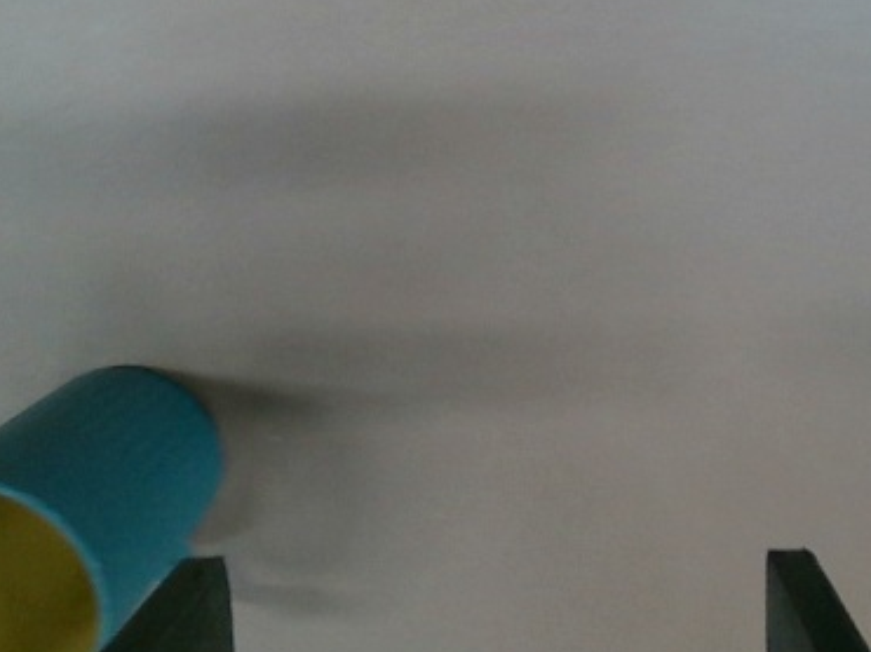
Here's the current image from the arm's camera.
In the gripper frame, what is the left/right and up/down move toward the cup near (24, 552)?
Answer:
Move 18 centimeters left and 7 centimeters down.
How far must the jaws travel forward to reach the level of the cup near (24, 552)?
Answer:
15 centimeters in the pointing direction.
